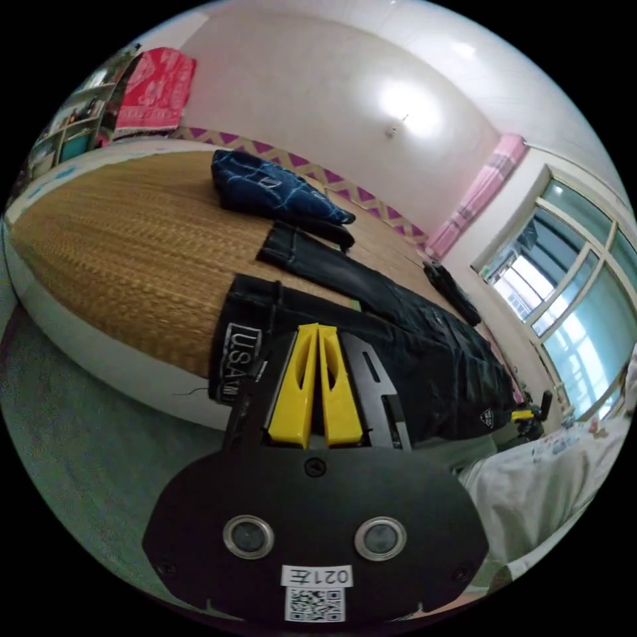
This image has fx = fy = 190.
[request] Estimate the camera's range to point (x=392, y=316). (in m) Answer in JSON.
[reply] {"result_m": 0.371}
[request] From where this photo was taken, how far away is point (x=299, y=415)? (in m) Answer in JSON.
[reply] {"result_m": 0.067}
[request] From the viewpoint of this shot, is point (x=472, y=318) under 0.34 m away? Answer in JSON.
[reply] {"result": false}
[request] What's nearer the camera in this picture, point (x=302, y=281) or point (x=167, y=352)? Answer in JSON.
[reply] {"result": "point (x=167, y=352)"}
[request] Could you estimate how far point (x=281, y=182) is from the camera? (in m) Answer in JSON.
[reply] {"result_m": 0.397}
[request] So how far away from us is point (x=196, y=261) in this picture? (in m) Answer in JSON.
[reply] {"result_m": 0.205}
